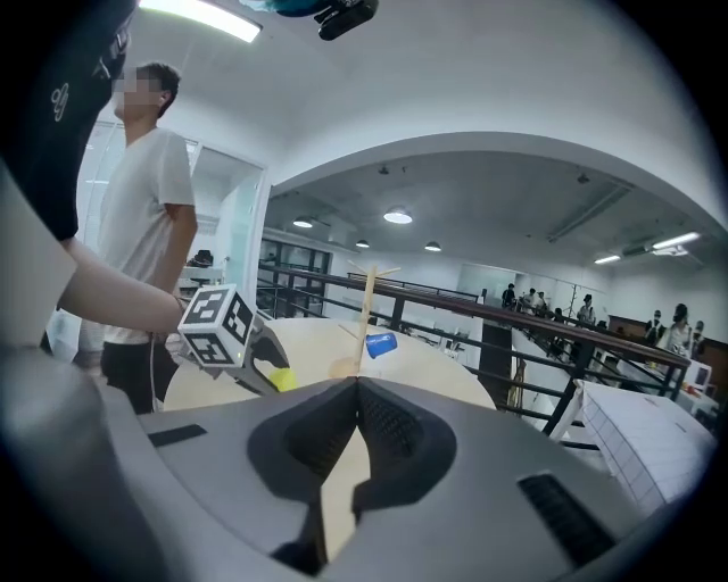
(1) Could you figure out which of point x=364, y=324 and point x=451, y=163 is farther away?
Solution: Point x=451, y=163
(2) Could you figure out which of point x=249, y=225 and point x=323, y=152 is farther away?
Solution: Point x=249, y=225
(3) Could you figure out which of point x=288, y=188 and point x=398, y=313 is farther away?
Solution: Point x=288, y=188
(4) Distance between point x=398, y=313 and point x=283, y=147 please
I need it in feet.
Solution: 8.8 feet
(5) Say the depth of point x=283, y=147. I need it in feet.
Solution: 6.1 feet
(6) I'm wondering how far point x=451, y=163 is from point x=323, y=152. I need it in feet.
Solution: 7.8 feet
